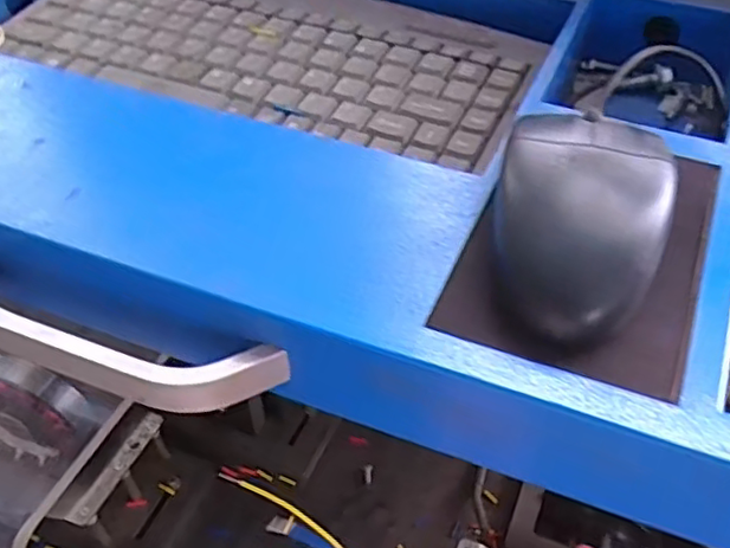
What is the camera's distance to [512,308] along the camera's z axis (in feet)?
0.750

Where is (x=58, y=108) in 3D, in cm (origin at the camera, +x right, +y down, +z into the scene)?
(-13.3, -7.1, 32.6)

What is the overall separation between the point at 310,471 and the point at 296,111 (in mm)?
345

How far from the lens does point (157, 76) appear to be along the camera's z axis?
380 millimetres

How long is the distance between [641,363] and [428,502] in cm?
39.9

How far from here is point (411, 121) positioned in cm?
34.8

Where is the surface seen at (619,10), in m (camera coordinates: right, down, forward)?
(0.142, -0.145, 0.399)

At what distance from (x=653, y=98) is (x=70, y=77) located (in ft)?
0.997

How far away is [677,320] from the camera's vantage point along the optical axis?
229mm

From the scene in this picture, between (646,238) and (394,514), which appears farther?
(394,514)

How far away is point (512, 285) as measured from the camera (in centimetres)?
23.0

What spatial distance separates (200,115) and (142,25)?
4.06 inches

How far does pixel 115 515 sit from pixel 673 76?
19.51 inches

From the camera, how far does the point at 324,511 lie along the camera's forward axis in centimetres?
57.0

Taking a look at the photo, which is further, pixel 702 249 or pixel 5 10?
pixel 5 10

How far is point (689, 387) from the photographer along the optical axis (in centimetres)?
21.0

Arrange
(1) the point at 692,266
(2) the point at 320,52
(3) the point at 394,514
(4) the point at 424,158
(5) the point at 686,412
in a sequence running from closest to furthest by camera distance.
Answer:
(5) the point at 686,412 → (1) the point at 692,266 → (4) the point at 424,158 → (2) the point at 320,52 → (3) the point at 394,514

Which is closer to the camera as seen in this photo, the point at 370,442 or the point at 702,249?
the point at 702,249

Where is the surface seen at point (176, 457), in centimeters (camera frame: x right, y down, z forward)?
(-15.5, 15.4, 59.3)

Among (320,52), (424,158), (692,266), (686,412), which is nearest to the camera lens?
(686,412)

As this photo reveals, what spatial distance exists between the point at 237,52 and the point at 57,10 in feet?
0.381

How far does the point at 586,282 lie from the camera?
0.732 feet

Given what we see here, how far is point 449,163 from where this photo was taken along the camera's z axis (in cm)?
33.0
